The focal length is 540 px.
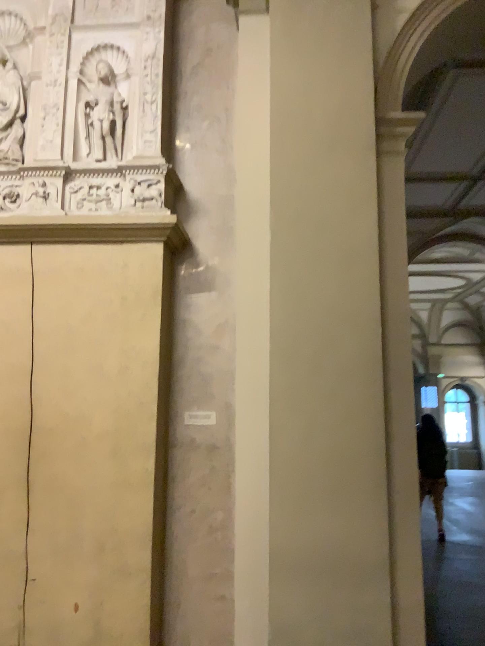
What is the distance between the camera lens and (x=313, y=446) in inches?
99.1

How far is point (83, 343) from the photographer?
2.81 metres

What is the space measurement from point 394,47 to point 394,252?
3.97 feet

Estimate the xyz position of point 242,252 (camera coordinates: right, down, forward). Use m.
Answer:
(-0.01, -0.38, 2.97)

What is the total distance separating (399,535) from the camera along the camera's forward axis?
99.1 inches

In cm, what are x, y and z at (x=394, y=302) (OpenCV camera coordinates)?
(76, -9, 272)

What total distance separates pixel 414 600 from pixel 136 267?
83.4 inches

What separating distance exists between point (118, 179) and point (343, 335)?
1495mm

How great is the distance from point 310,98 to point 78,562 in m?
2.62

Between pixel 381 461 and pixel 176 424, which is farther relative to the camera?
pixel 176 424

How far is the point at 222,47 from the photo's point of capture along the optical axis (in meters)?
3.29

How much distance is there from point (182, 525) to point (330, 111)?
2.31 m

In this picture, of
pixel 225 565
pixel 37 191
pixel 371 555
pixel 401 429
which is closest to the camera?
pixel 371 555

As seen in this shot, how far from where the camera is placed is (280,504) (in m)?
2.48

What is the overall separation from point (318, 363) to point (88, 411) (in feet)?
3.91

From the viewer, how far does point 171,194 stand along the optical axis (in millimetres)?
3160

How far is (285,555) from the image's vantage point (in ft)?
7.99

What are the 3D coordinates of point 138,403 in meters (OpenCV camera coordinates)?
(-0.53, 0.42, 2.73)

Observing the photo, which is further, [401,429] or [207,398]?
[207,398]

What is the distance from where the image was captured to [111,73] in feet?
10.3

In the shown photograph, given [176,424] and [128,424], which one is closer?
[128,424]

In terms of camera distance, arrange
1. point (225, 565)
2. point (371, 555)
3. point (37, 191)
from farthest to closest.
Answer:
1. point (37, 191)
2. point (225, 565)
3. point (371, 555)

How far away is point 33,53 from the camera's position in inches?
125
